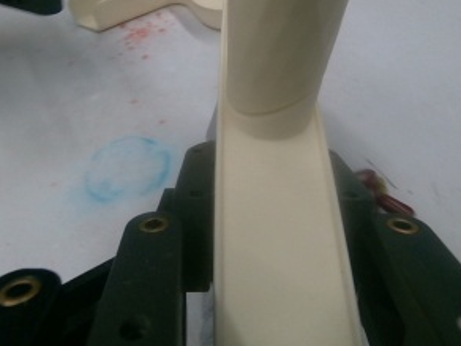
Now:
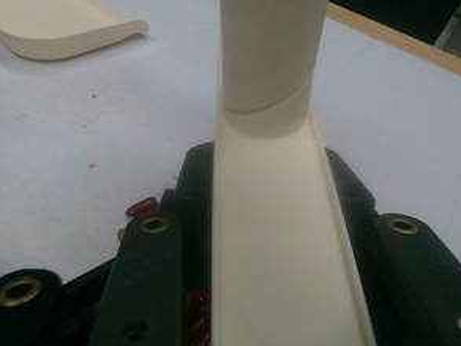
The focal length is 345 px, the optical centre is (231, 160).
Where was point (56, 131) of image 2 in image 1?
hidden
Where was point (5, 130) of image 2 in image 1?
[201, 101]
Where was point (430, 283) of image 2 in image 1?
on the gripper
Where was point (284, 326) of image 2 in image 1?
moved
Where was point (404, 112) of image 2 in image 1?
out of view
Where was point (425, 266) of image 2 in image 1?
on the gripper
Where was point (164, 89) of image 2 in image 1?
[353, 55]
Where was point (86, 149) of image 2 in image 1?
hidden
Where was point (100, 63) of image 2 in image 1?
hidden
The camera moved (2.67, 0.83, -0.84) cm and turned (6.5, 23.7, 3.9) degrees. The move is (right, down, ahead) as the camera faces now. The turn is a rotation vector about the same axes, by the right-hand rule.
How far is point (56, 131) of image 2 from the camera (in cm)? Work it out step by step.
Match in image 1: hidden, so can't triangulate
Depth by eye ~ 20.4 cm
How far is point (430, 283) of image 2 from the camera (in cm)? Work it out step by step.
Match in image 1: it moves with the camera, so can't triangulate
Depth by eye ~ 5.6 cm
